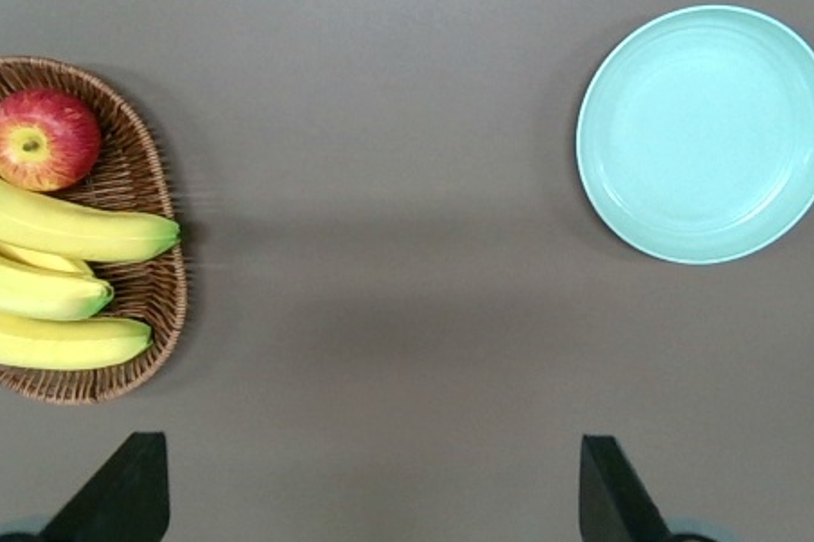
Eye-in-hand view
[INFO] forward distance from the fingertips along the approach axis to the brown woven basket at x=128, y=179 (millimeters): 380
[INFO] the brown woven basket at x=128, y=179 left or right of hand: left
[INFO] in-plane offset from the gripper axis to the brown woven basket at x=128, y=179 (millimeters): left by 216; up by 34
